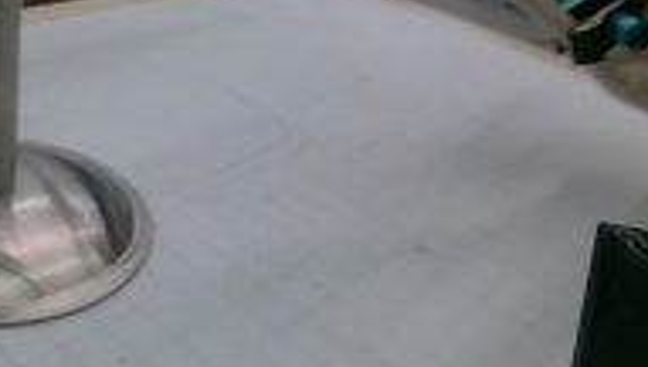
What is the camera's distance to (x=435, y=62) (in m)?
0.660

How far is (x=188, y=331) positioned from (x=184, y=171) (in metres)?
0.128

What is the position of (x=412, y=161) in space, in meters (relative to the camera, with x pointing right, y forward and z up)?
(0.053, 0.484, 0.013)

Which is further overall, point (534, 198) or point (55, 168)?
point (534, 198)

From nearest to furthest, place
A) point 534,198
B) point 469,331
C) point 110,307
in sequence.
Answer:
point 110,307
point 469,331
point 534,198

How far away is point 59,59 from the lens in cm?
49.3

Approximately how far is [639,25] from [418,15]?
38.3 centimetres

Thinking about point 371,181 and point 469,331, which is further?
point 371,181

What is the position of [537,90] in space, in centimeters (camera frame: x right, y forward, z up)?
(17.2, 66.2, 7.7)

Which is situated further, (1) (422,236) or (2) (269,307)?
(1) (422,236)

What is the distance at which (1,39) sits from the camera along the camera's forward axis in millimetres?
274

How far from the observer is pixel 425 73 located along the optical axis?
2.092 ft

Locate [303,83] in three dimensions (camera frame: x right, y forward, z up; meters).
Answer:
(-0.017, 0.553, 0.073)

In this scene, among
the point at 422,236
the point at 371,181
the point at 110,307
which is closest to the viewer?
the point at 110,307

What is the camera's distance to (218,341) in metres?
0.296

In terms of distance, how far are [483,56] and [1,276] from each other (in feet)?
1.713

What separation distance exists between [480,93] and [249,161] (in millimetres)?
259

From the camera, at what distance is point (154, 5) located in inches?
24.90

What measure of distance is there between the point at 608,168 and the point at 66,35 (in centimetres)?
39.7

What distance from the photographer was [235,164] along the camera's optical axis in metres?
0.425

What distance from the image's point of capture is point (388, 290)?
35.7 centimetres

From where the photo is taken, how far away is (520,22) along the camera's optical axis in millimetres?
3351

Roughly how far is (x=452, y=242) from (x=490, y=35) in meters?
0.408
